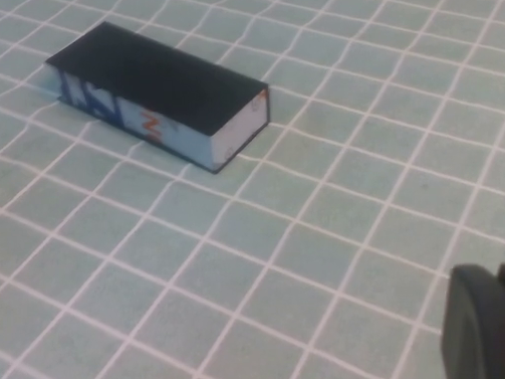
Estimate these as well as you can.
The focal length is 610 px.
Question: Give me the range from the camera to the whole case. Answer in centimeters.
Answer: About 47.1 cm

Question: Tell me if the whole case would slide into a 20 cm opening without touching the sides.
Answer: Yes

